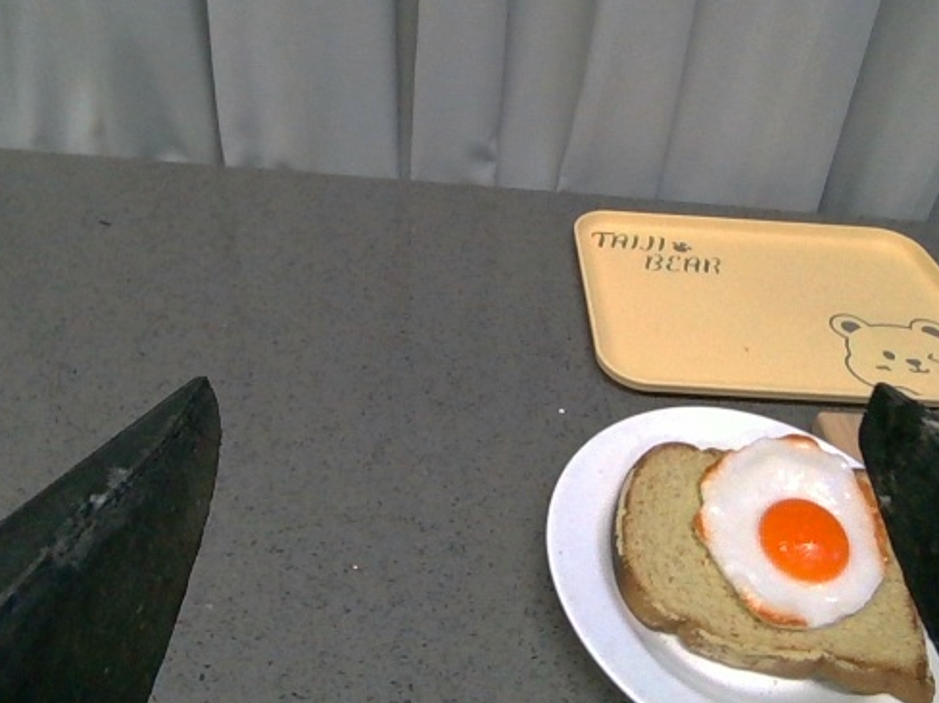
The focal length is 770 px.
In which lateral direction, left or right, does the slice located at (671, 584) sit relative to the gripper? Right
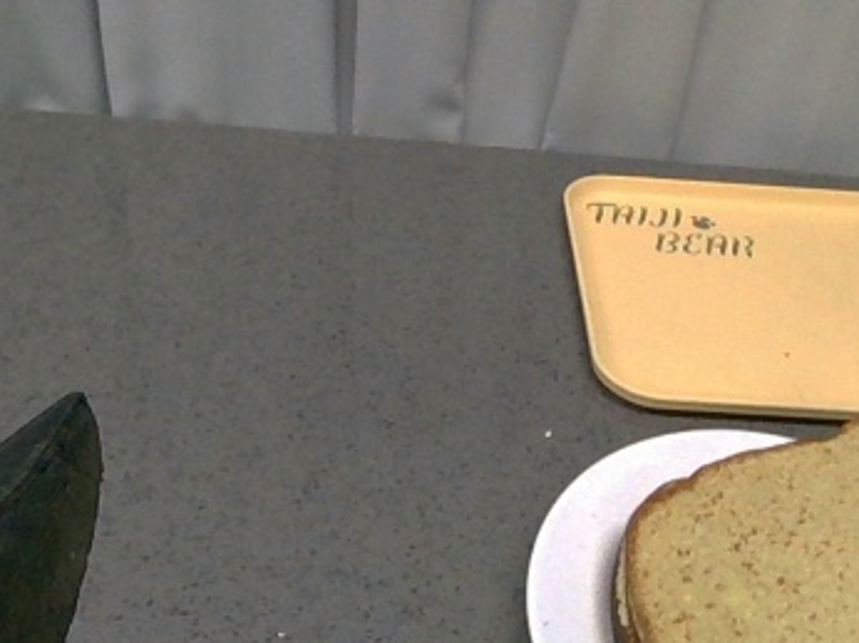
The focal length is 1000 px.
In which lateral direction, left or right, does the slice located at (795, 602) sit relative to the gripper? Right
